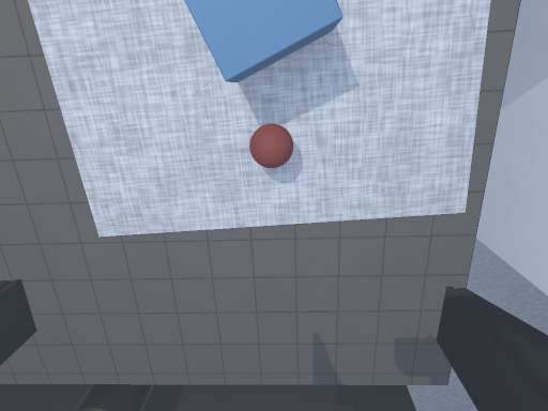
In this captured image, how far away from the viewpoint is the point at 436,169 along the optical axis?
34.0 centimetres

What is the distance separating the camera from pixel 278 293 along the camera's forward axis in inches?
15.85

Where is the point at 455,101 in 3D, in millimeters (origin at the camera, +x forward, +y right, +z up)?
(316, 176, 101)

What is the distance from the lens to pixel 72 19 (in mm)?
305

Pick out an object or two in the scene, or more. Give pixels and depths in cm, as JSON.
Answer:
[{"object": "ball", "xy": [271, 146], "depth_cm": 29.6}, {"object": "box", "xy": [260, 30], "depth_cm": 24.1}]

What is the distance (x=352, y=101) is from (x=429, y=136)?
0.285ft

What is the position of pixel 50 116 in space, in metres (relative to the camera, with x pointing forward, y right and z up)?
(0.338, -0.232, 0.093)

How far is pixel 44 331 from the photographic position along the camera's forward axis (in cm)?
43.8

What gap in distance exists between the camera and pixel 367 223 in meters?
0.365

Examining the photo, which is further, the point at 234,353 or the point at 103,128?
the point at 234,353

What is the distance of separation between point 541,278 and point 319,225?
56.8 centimetres

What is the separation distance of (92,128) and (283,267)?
0.257 meters

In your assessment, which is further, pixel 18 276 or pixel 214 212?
pixel 18 276

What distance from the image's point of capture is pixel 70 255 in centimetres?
39.5

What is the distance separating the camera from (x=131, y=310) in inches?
16.56

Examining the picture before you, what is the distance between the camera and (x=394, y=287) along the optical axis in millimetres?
393

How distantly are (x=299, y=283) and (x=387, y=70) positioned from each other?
25.2cm

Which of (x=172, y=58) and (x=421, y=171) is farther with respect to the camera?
(x=421, y=171)
